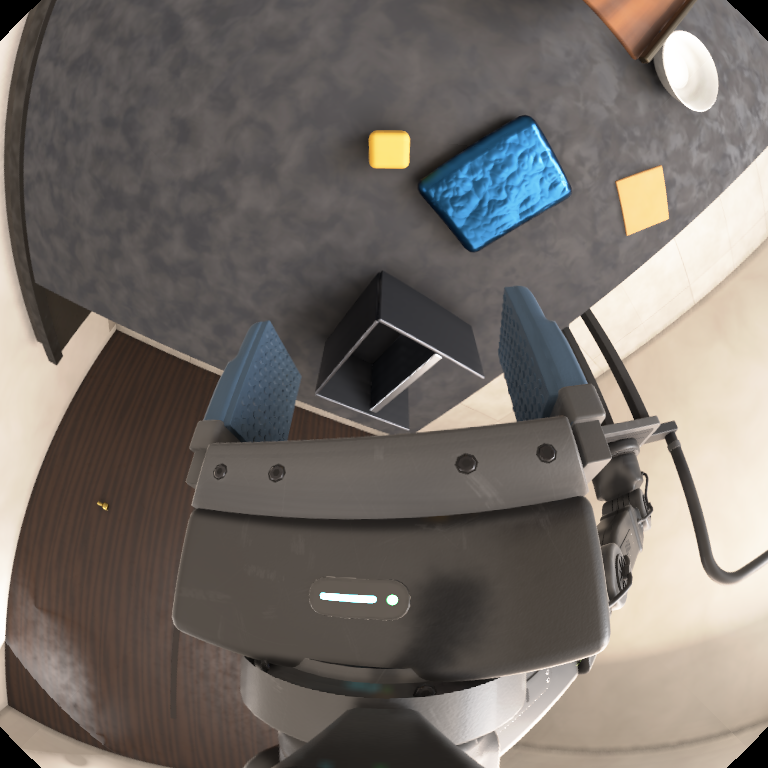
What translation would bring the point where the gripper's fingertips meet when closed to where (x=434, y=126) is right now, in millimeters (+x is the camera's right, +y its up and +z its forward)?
(58, 285, 146)

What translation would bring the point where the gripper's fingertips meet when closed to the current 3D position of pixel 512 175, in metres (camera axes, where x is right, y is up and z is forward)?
(0.152, 0.230, 0.162)

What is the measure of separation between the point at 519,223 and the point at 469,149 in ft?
0.39

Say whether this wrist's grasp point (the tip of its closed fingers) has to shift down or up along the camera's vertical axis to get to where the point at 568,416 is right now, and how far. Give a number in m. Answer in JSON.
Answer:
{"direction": "down", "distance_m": 0.029}

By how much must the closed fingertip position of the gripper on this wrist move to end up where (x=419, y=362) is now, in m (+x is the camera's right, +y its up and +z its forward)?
(0.049, 0.011, 0.317)

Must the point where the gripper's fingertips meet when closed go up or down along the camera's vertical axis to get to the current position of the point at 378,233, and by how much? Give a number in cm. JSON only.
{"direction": "up", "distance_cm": 18.9}

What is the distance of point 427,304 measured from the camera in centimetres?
46.5

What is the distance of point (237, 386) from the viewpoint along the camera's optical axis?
10.1 cm

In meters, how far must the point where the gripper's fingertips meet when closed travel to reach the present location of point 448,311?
0.40

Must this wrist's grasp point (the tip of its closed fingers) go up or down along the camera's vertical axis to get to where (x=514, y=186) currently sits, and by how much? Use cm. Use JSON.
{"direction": "up", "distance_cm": 22.1}

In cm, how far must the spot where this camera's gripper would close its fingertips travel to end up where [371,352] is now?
45.5

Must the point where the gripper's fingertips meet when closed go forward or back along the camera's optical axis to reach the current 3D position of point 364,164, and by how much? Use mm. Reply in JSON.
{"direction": "forward", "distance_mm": 189}

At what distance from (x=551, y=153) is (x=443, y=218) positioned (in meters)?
0.17

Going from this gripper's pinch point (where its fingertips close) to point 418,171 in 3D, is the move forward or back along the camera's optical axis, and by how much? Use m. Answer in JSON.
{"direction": "forward", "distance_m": 0.195}

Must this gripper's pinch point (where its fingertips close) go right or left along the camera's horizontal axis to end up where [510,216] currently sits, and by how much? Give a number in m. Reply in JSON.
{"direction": "right", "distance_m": 0.160}

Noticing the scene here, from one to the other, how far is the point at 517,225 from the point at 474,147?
11.9 centimetres

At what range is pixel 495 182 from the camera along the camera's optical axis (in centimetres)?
30.3

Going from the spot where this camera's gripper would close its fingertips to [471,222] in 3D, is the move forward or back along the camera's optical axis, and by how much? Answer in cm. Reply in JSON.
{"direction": "forward", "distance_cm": 21.9}

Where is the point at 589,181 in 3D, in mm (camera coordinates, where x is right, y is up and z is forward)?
(285, 281, 299)

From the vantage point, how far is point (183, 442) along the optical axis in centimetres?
142.0
